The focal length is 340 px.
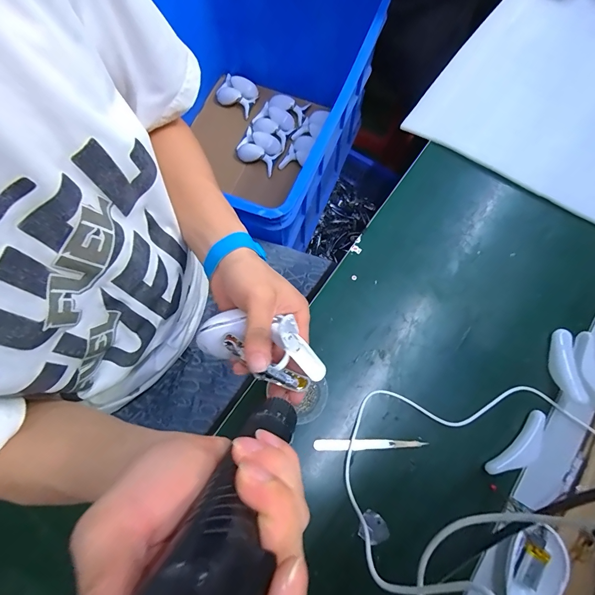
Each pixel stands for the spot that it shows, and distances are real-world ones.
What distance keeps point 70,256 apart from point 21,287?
38mm

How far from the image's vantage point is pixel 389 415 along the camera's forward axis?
0.396 meters

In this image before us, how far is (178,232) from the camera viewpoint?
0.370m

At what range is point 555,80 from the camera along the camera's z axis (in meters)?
0.563

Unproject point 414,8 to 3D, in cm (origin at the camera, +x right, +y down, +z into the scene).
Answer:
(27.9, -69.3, 81.6)

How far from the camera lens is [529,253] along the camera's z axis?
45.5cm

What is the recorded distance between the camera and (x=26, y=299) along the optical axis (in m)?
0.232

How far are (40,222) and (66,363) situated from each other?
12.5 cm

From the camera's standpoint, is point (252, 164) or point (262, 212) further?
point (252, 164)

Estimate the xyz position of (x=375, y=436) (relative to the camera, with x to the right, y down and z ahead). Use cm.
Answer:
(8.9, 15.7, 38.7)

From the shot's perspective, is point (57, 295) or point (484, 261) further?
point (484, 261)

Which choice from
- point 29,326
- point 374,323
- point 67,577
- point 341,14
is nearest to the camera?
point 29,326

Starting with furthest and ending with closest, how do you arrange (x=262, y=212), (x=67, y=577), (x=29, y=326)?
(x=67, y=577) → (x=262, y=212) → (x=29, y=326)

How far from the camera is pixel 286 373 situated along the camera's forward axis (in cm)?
29.7

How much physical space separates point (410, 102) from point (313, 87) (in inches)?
11.96

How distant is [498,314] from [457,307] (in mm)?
52

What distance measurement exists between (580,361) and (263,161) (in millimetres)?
822

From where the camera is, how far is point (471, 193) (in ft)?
1.561

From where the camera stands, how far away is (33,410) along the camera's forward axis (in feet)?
0.994

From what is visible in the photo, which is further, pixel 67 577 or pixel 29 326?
pixel 67 577

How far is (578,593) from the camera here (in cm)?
34.5

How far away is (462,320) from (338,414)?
0.200m

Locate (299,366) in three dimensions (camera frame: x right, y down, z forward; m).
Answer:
(0.002, 0.061, 0.301)
